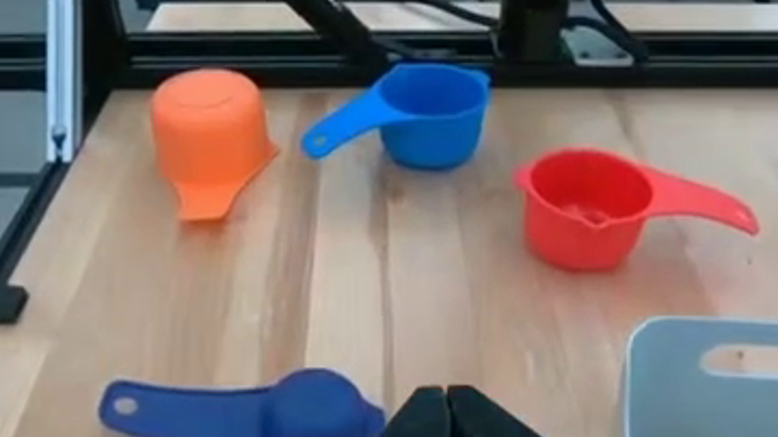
If objects are stored in an array ordered by image column, with index 0 at the left, which gets the last index: the blue cup at (x=448, y=94) or the round-bowled orange plastic measuring cup at (x=212, y=146)? The blue cup.
If the round-bowled orange plastic measuring cup at (x=212, y=146) were moved slightly rightward in the frame, would it get farther from the blue cup at (x=448, y=94) in the image? No.
Shifting the gripper to the camera's left: is that moving closer to the red measuring cup at (x=593, y=193)? No.
Rejecting the object shown higher in the frame, which of the red measuring cup at (x=593, y=193) or the blue cup at (x=448, y=94) would be chosen? The red measuring cup.
Which word, right or left, makes 'the red measuring cup at (x=593, y=193) is not to the ___ of the gripper' false from the camera's view? Right.
